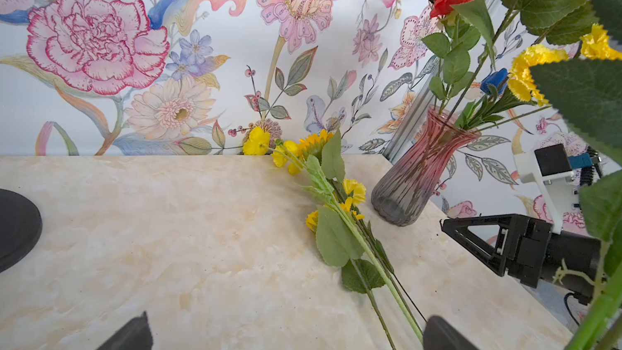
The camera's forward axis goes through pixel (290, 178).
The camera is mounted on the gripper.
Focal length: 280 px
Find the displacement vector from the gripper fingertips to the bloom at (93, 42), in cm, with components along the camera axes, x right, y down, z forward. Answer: (-25.4, -21.3, 26.9)
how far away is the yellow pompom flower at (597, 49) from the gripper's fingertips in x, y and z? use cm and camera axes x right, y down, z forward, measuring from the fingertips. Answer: (33.7, -17.9, 20.8)
